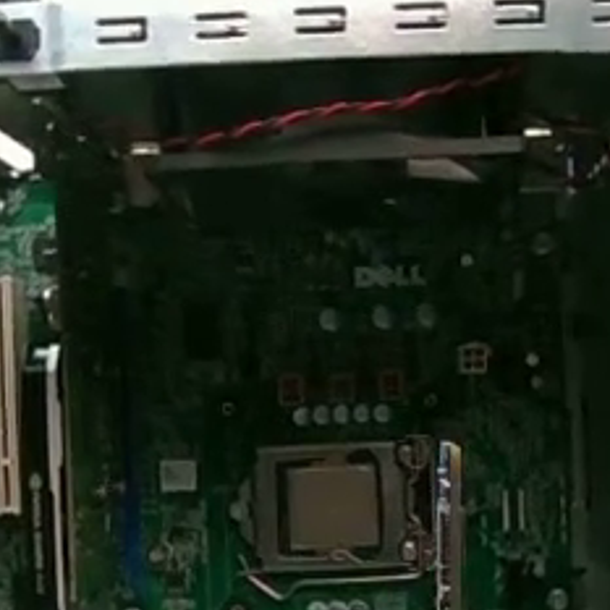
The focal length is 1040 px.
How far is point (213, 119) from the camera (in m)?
0.244
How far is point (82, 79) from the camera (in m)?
0.237
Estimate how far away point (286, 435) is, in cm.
38.3
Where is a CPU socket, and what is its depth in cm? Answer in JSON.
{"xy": [331, 503], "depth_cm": 37.9}
